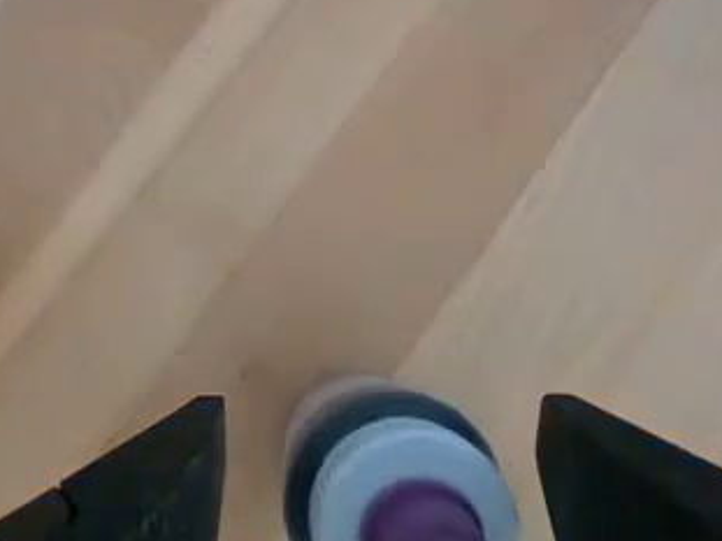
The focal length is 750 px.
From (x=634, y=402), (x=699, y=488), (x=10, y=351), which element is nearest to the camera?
(x=699, y=488)

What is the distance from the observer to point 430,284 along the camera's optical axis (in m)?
0.201

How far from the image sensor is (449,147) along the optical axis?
20.6 cm

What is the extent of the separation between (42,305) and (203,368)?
1.75 inches

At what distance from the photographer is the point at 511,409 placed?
7.89 inches

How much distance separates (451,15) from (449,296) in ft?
0.252

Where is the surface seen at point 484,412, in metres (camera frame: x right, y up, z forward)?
(0.032, -0.037, 0.199)

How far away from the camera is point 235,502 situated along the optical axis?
188 mm

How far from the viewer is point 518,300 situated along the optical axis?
20.4 cm

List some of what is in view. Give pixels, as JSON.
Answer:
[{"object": "purple food coloring bottle", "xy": [391, 528]}]

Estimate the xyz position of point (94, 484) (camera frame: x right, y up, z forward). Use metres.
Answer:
(-0.026, -0.021, 0.071)

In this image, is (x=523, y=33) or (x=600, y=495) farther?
(x=523, y=33)

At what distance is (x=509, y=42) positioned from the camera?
0.211 meters

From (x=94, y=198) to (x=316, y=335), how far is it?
0.224 ft

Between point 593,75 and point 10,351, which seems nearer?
point 10,351

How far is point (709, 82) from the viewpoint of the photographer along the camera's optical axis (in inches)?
8.58

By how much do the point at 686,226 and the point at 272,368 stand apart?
11.8 centimetres

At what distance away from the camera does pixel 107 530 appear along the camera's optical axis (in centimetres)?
6.3
